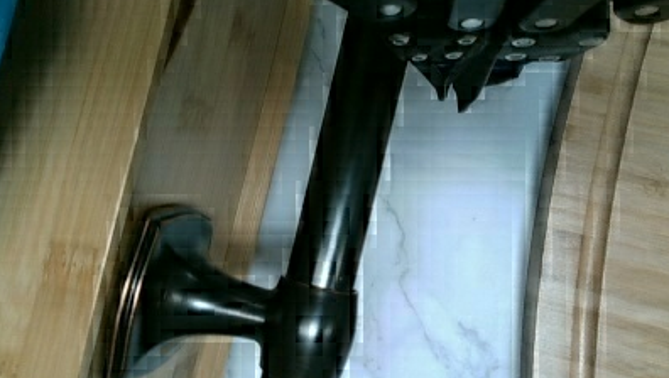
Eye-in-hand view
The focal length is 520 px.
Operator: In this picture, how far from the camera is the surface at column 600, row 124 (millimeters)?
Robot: About 205 mm
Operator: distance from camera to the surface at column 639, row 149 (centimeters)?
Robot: About 20.3 cm
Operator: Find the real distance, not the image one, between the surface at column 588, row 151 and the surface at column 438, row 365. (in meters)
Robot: About 0.111 m
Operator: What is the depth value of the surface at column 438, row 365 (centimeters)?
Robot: About 22.9 cm
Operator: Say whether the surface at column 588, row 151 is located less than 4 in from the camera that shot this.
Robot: No
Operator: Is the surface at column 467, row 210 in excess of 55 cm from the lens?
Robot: No
